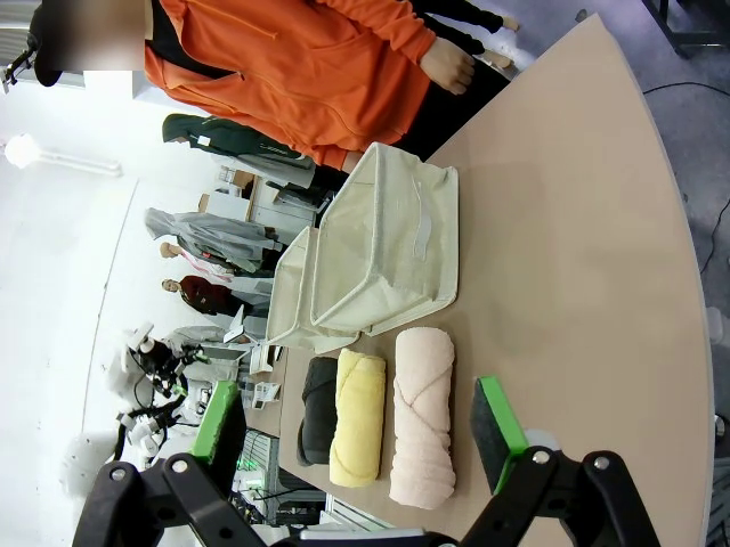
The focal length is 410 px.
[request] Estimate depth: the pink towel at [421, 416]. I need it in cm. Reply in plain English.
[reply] The distance from the camera to the pink towel at [421, 416] is 46 cm.
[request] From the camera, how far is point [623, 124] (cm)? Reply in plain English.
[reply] In camera coordinates, point [623, 124] has a depth of 32 cm.
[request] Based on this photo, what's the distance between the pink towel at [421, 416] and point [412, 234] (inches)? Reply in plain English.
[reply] The distance separating the pink towel at [421, 416] and point [412, 234] is roughly 9 in.
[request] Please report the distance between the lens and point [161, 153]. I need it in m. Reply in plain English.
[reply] The camera sees point [161, 153] at a depth of 4.15 m.
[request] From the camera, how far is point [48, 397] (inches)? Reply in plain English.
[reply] From the viewpoint of this photo, point [48, 397] is 147 in away.
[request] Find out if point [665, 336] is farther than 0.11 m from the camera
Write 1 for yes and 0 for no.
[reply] 1
